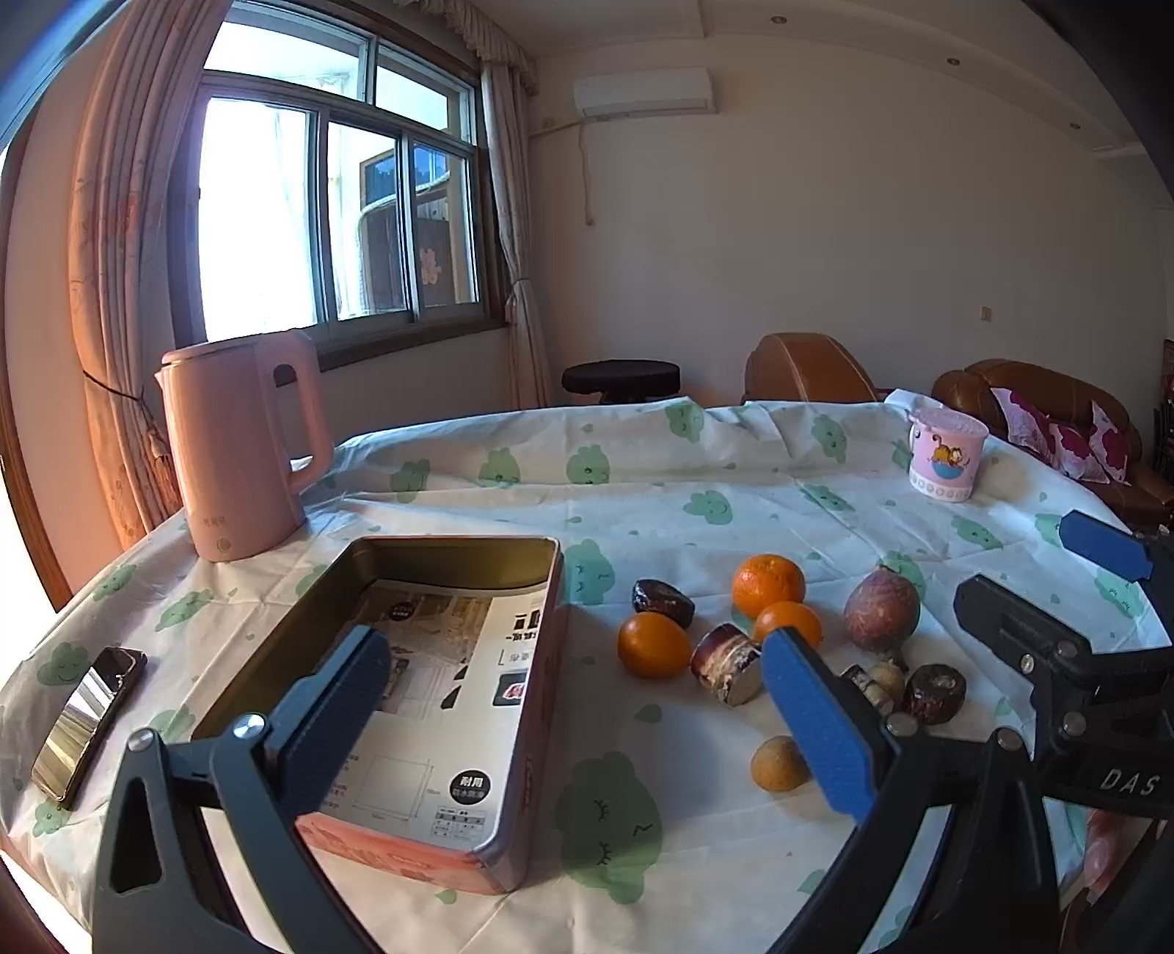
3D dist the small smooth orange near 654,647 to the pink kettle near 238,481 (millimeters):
396
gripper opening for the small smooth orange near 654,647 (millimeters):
38
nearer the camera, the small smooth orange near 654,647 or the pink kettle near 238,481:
small smooth orange
